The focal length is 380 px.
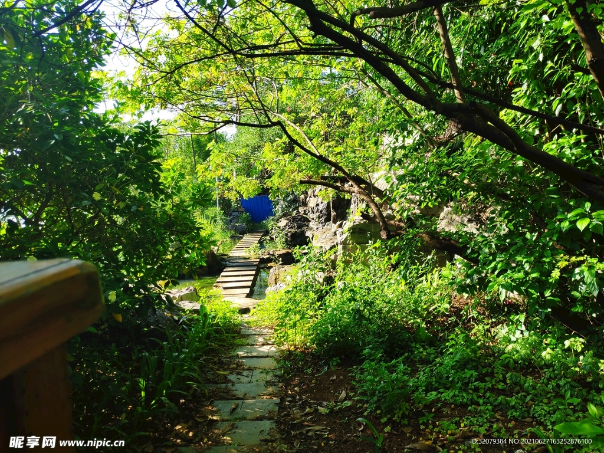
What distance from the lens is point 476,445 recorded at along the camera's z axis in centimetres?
243

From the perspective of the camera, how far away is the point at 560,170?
2521 mm

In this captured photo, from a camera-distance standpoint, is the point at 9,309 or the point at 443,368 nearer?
the point at 9,309

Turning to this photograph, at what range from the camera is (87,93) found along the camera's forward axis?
2936 mm

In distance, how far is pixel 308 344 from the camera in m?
4.51

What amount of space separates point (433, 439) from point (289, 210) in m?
15.2

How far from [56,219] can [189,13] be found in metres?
2.56

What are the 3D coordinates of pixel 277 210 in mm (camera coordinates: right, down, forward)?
(-1174, -750, 18141)

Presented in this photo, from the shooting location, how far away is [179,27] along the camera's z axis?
409 cm

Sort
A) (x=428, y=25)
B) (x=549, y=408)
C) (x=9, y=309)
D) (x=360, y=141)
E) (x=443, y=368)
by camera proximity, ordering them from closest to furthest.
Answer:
(x=9, y=309)
(x=549, y=408)
(x=443, y=368)
(x=428, y=25)
(x=360, y=141)

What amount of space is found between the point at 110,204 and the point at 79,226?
347 millimetres

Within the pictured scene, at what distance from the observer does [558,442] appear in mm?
2279

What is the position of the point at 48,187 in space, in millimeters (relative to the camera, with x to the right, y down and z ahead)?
(-1765, -273, 2629)

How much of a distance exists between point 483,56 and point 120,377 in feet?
15.4

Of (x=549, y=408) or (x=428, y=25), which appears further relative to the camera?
(x=428, y=25)

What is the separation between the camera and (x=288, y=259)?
1354 cm

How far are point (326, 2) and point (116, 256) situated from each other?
3338 millimetres

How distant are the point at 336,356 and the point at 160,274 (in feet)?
6.79

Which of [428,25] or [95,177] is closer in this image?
[95,177]

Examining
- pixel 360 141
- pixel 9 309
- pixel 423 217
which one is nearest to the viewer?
pixel 9 309

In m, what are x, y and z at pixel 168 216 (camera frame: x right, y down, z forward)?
(-1.16, -0.09, 3.28)

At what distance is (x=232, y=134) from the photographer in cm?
2238

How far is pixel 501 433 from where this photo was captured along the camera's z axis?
250cm
